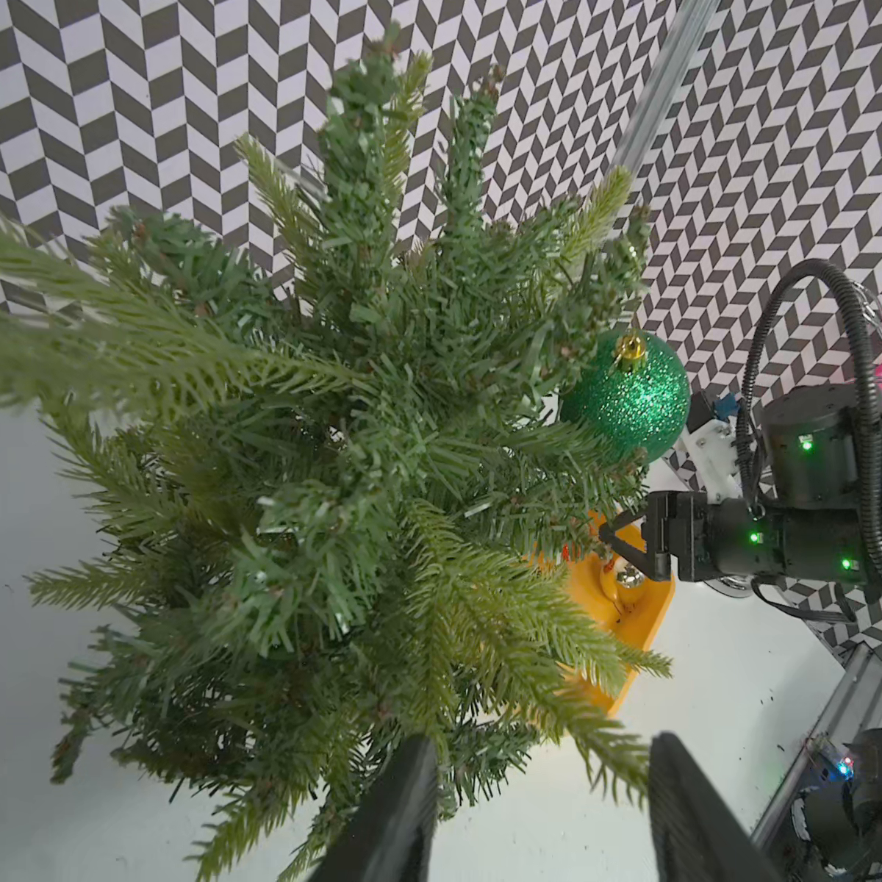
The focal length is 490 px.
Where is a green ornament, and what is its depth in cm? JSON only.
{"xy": [627, 399], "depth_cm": 19.5}
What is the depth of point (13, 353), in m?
0.083
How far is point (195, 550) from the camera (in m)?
0.200
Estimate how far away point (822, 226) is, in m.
0.619
